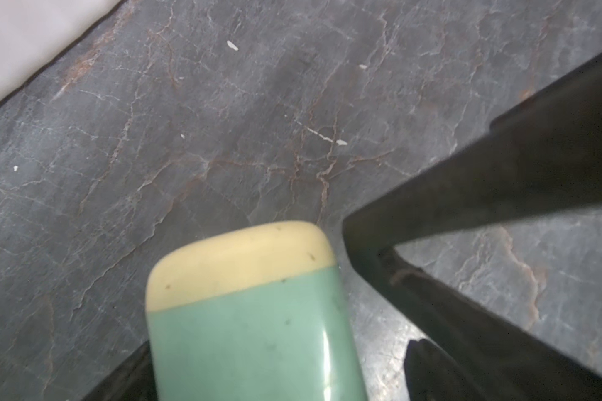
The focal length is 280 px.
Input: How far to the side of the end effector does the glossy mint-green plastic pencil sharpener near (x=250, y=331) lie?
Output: Something like 0.8 cm to the left.
